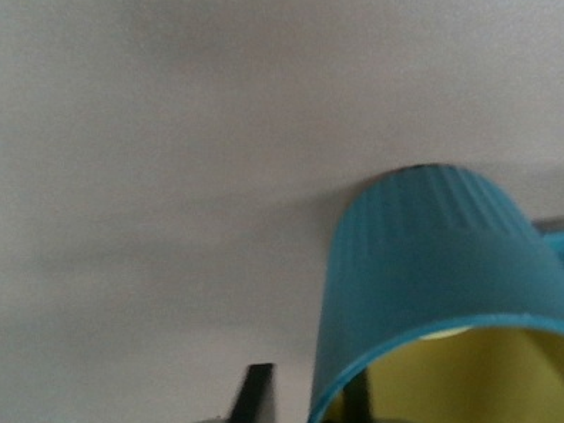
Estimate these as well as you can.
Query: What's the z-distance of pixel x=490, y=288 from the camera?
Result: 12.0 cm.
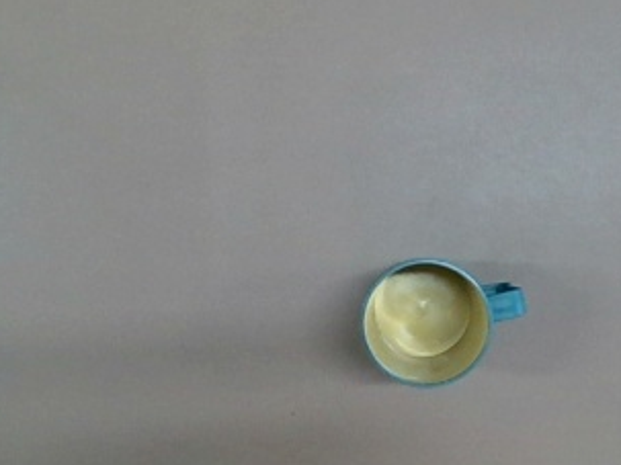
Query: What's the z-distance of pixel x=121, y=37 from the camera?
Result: 60.8 cm.
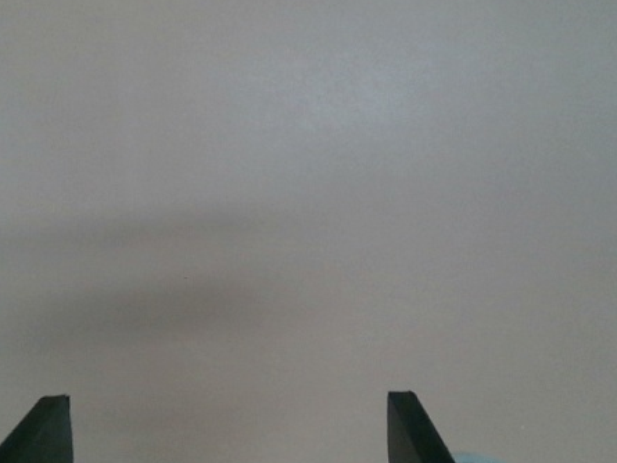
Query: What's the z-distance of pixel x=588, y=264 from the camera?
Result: 62.2 cm.
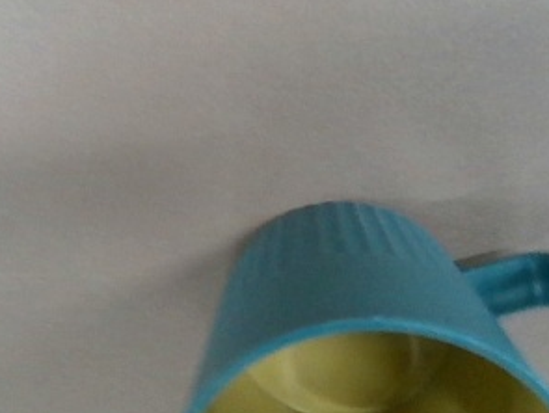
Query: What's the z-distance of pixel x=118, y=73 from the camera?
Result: 21.7 cm.
